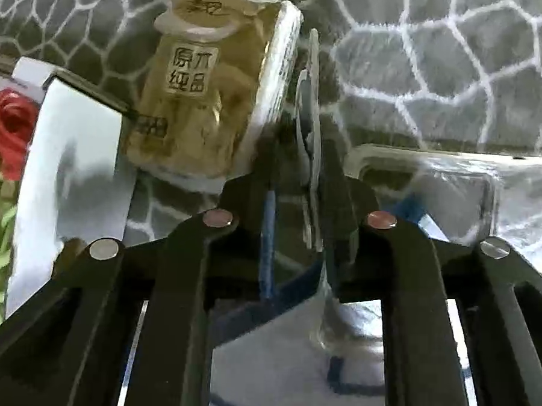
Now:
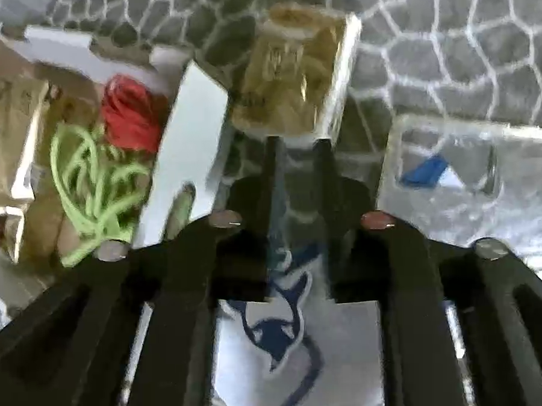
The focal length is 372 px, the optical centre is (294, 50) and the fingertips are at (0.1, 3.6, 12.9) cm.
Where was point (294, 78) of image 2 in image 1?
[204, 94]
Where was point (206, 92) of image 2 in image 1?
[85, 116]
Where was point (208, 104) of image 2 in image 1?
[89, 131]
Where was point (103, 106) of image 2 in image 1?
out of view
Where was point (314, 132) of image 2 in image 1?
[230, 169]
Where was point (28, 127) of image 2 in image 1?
out of view
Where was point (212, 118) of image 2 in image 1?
[100, 150]
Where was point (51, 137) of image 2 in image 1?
out of view
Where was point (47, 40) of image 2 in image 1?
out of view
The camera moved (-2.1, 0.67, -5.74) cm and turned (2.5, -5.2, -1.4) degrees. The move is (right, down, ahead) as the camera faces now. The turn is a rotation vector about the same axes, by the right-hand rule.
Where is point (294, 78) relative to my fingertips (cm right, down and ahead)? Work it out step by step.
In image 1: (204, 94)
Lens distortion: small
Corrected for the turn = (204, 94) rotated by (-2.5, 5.2, 1.4) degrees = (237, 108)
Disparity in x = 237 - 294 = -57 px
Pixels from centre = 237 - 294 = -57 px
Depth = (focal length × move right - pixels from centre × move ahead) / disparity = (372 × (-2.1) - (-57) × (-5.74)) / (-57) = (-781.2 - 327.18) / (-57) = -1108.38 / (-57) = 19.4 cm
Right of the camera = (x - centre x) × depth / focal length = (294 - 294) × 19.4 / 372 = 0.0 cm
Down from the camera = (y - centre y) × depth / focal length = (78 - 50) × 19.4 / 372 = 1.5 cm
From the fingertips = (right, down, depth) - fingertips = (0.0, 1.5, 19.4) - (0.1, 3.6, 12.9) = (-0.1, -2.1, 6.5) cm
If I closed now, would that point be between the fingertips? no
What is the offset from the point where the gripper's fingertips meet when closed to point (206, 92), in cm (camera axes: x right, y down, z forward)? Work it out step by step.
In image 1: (85, 116)
Lens distortion: too large to triangulate
Depth ≈ 17.7 cm
Right of the camera ≈ -4.3 cm
Down from the camera ≈ 2.1 cm
From the fingertips = (right, down, depth) - fingertips = (-4.3, 2.1, 17.7) - (0.1, 3.6, 12.9) = (-4.4, -1.5, 4.8) cm
If I closed now, would that point be between the fingertips? no
